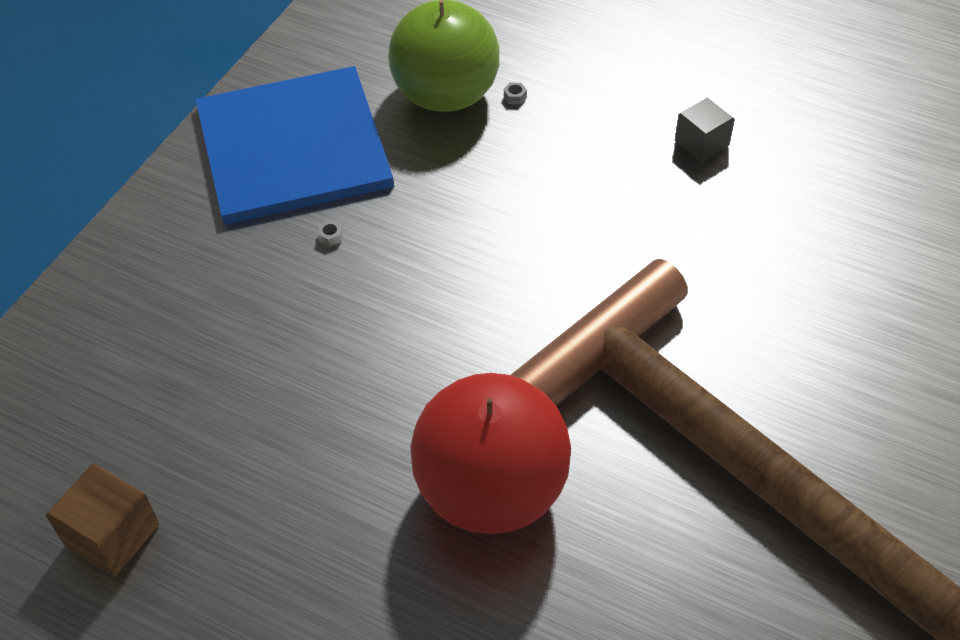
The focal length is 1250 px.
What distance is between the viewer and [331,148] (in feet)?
2.44

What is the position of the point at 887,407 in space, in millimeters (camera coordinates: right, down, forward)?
(208, 45, 637)

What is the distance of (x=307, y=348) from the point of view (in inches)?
26.21

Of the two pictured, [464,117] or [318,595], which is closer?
[318,595]

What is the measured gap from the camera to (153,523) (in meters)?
0.60

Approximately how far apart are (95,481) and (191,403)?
78 millimetres

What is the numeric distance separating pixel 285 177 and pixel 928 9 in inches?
17.24

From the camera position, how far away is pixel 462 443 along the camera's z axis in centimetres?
55.2

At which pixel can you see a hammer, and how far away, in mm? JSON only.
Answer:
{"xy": [737, 443], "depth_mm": 597}

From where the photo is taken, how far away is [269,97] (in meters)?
0.77

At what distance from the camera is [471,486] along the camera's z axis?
1.804 feet

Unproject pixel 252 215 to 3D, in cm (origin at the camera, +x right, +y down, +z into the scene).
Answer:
(-13.1, -6.0, 72.0)

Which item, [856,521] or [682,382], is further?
[682,382]

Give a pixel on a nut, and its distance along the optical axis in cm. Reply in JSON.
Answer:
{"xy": [330, 228], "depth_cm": 71.3}

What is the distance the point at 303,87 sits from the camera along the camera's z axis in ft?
2.55

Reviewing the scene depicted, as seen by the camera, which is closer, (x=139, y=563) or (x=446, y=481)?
(x=446, y=481)

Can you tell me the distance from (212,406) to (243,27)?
4.664 ft

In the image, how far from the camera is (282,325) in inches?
26.58

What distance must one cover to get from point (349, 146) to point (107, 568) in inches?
11.42
